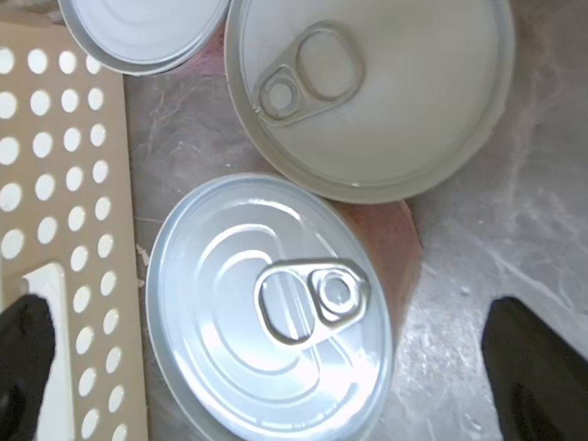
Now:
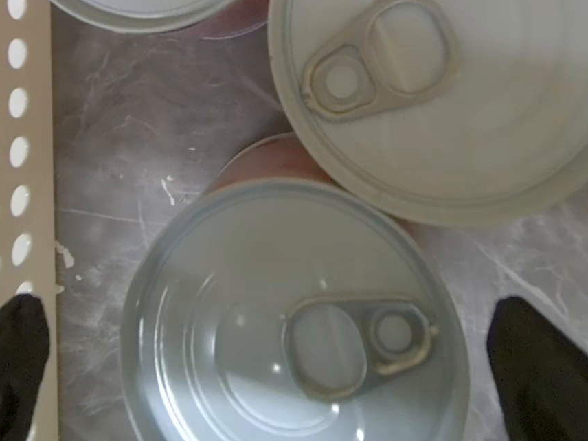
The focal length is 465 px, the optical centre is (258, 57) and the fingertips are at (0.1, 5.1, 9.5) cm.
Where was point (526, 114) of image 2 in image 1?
[421, 107]
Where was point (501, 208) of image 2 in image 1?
[408, 186]
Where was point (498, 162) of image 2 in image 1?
[403, 148]
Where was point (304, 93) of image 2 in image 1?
[255, 107]
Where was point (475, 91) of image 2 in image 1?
[381, 92]
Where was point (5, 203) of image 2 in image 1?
[90, 209]
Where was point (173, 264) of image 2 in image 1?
[176, 245]
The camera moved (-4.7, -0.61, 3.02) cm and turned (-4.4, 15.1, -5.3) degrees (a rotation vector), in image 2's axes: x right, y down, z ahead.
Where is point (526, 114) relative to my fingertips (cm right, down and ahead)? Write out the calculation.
Match in image 1: (421, 107)
Lens distortion: small
With the camera's turn undone = (421, 107) rotated by (4.4, -15.1, 5.3) degrees = (289, 78)
Shift in x = 289 − 526 = -237 px
Pixels from centre = 289 − 258 = 31 px
Depth = (focal length × move right − pixels from centre × move ahead) ÷ shift = (465 × (-4.7) − 31 × 3.02) ÷ (-237) = (-2185.5 − 93.62) ÷ (-237) = -2279.12 ÷ (-237) = 9.6 cm
Right of the camera = (x − centre x) × depth ÷ focal length = (526 − 258) × 9.6 ÷ 465 = 5.5 cm
Down from the camera = (y − centre y) × depth ÷ focal length = (114 − 57) × 9.6 ÷ 465 = 1.2 cm
Offset = (right, down, depth) − fingertips = (5.5, 1.2, 9.6) − (0.1, 5.1, 9.5) = (5.4, -3.9, 0.1) cm
Would the fingertips close on that exact spot? no
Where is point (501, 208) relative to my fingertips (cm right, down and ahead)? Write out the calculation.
Match in image 1: (408, 186)
Lens distortion: small
With the camera's turn undone = (408, 186) rotated by (4.4, -15.1, 5.3) degrees = (269, 150)
Shift in x = 269 − 501 = -232 px
Pixels from centre = 269 − 258 = 11 px
Depth = (focal length × move right − pixels from centre × move ahead) ÷ shift = (465 × (-4.7) − 11 × 3.02) ÷ (-232) = (-2185.5 − 33.22) ÷ (-232) = -2218.72 ÷ (-232) = 9.6 cm
Right of the camera ≈ 5.0 cm
Down from the camera ≈ 2.9 cm
Offset = (right, down, depth) − fingertips = (5.0, 2.9, 9.6) − (0.1, 5.1, 9.5) = (4.9, -2.2, 0.1) cm
Would the fingertips close on that exact spot? no
